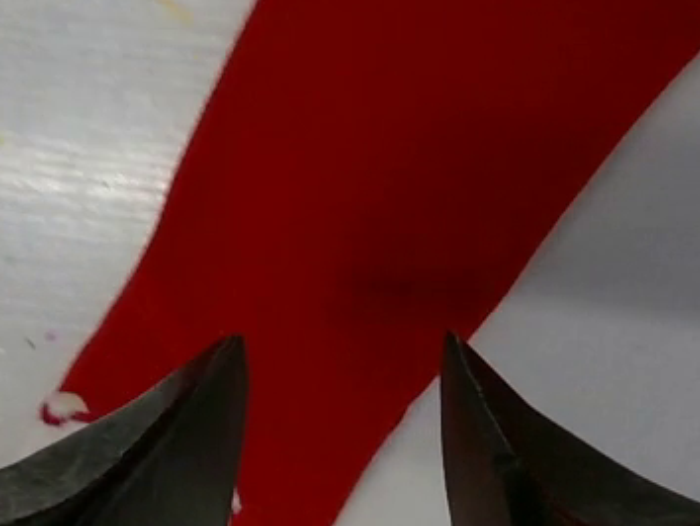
Question: Along the approach vector, what's the offset from the TCP to the socks at pixel (451, 127)?
Answer: 0.052 metres

Question: does the gripper's pointing line pass within 0.013 metres of the socks at pixel (451, 127)
(Y/N)
Answer: N

